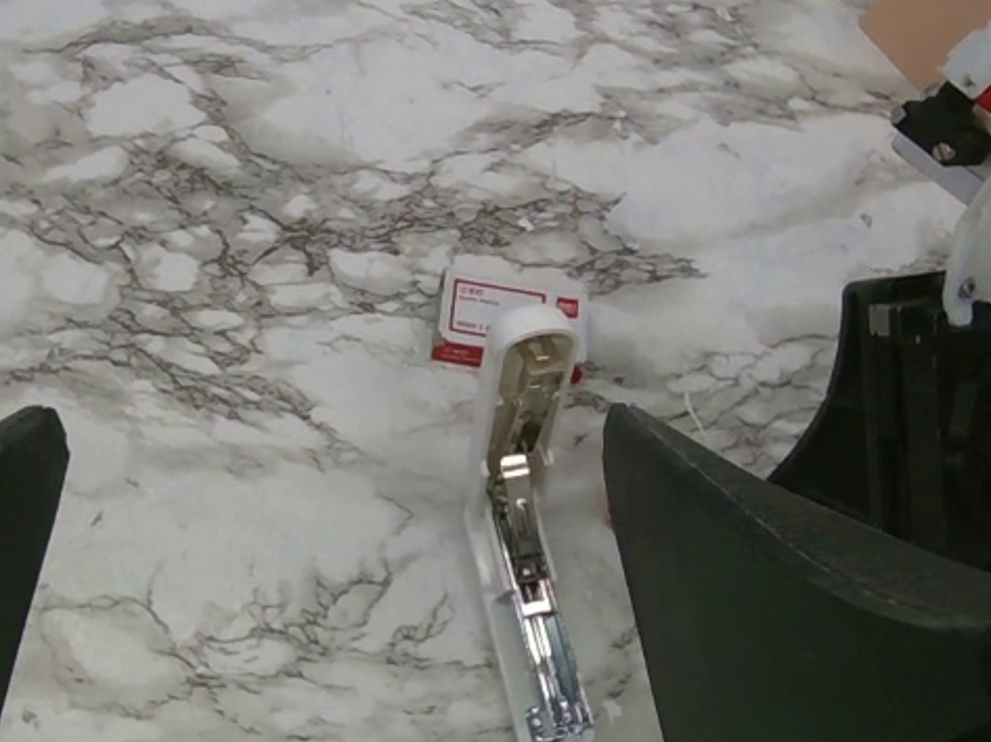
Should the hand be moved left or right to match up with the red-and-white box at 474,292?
right
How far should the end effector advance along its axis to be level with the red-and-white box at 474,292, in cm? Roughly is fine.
19 centimetres
